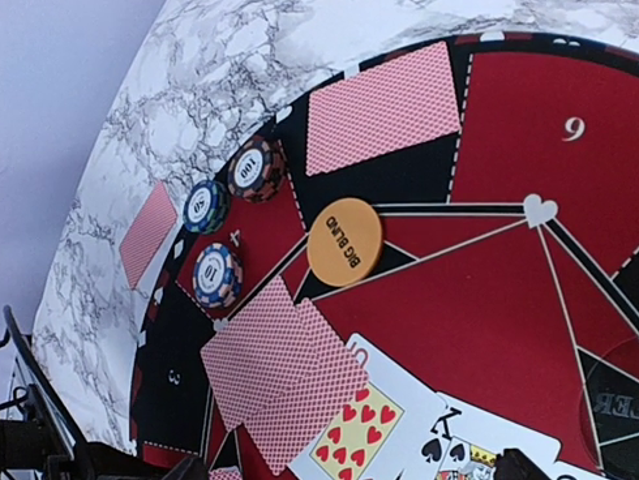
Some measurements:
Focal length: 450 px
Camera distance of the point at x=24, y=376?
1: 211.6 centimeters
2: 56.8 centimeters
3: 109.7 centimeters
2
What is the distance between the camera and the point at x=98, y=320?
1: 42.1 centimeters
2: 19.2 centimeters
1
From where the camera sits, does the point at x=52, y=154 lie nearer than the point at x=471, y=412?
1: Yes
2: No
2
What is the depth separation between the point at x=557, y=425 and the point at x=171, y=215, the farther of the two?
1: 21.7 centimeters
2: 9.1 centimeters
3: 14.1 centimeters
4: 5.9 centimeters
1
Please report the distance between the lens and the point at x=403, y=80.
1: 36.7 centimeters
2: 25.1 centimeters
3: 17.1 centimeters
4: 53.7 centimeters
2
